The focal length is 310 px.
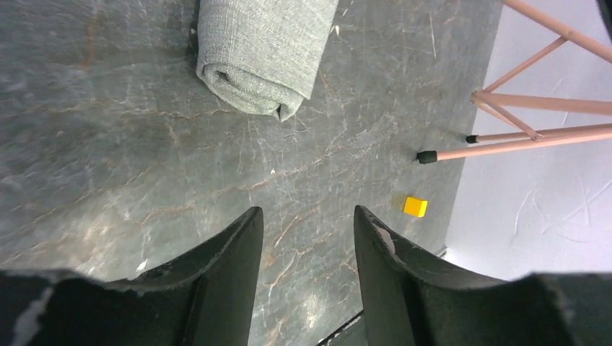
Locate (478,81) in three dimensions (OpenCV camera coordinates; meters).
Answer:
(0.353, -0.197, 0.655)

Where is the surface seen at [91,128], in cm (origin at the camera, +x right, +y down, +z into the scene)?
(-9.9, -2.0, 13.9)

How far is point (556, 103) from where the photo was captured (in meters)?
0.463

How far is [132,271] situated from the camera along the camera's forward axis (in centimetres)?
17.0

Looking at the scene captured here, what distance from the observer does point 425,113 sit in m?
0.456

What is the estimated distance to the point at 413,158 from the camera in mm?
466

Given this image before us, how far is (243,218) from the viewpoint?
0.125m

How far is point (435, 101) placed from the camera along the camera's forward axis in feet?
1.569

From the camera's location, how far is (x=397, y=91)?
14.48 inches

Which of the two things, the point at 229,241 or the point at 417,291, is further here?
the point at 229,241

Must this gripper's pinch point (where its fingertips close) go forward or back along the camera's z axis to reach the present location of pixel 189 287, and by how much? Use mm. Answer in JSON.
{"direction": "back", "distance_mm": 89}

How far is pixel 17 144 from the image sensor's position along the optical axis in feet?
0.398

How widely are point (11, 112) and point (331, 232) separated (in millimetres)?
263

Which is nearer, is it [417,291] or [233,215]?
[417,291]

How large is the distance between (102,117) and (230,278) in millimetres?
107

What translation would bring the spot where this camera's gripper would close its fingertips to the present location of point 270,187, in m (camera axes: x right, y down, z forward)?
(-0.029, -0.008, 0.089)

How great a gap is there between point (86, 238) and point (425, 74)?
413 mm

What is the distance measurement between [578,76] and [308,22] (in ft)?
2.328

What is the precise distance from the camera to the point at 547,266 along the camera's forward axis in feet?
2.229

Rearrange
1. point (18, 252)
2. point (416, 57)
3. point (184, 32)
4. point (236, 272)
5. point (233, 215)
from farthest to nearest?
point (416, 57), point (233, 215), point (184, 32), point (18, 252), point (236, 272)

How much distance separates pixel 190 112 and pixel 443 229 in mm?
692

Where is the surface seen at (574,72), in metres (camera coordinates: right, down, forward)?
(0.541, -0.209, 0.634)

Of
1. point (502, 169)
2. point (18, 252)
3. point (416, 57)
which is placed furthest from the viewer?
point (502, 169)

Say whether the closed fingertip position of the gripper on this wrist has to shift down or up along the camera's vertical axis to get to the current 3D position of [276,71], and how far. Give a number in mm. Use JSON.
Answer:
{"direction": "up", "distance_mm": 75}

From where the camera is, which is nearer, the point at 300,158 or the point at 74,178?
the point at 74,178

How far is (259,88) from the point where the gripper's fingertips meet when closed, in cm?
7.1

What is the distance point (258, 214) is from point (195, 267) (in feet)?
0.183
